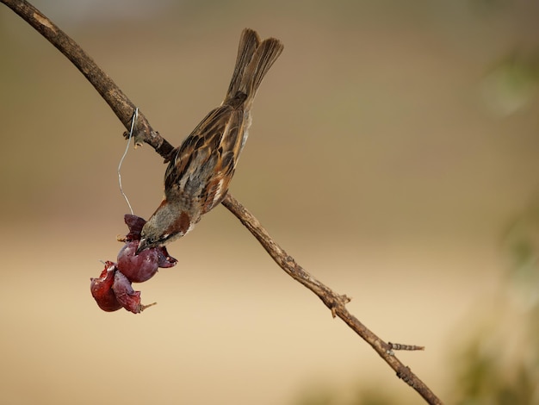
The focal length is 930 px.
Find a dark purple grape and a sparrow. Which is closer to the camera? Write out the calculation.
Dark purple grape: pixel (105, 289), depth ≈ 52.6 cm
Sparrow: pixel (211, 149), depth ≈ 61.6 cm
Compare the depths: 52.6 < 61.6
Closer to the camera: dark purple grape
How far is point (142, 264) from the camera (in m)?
0.53
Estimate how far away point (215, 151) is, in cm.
61.6
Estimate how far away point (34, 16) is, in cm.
55.0
